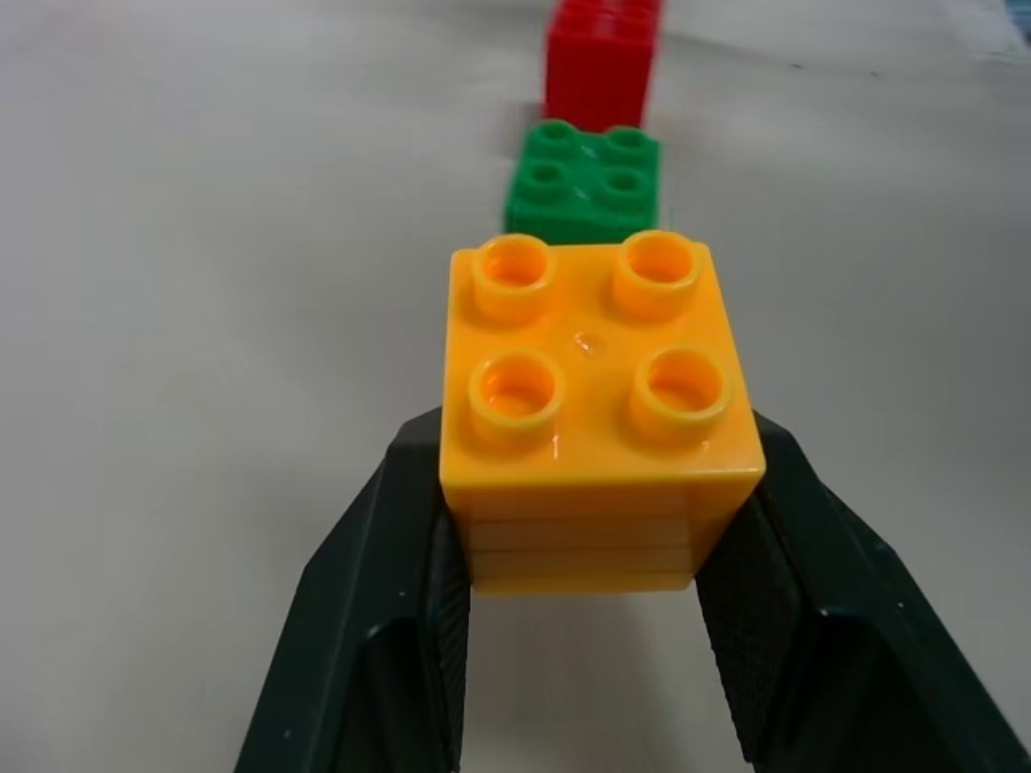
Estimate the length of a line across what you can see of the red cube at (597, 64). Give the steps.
Actual size: about 3.1 cm
Edges: (546, 63), (652, 67)
Size in pixels = sqrt((652 - 546)^2 + (67 - 63)^2) = 106 px
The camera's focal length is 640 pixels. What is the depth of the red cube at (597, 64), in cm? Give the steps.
Depth = focal length * actual size / size in pixels = 640 * 3.1 / 106 = 18.7 cm
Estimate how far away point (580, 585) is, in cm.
8.3
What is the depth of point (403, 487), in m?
0.072
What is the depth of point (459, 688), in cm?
7.2
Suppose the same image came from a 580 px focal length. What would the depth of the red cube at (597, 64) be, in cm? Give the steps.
Depth = focal length * actual size / size in pixels = 580 * 3.1 / 106 = 17.0 cm
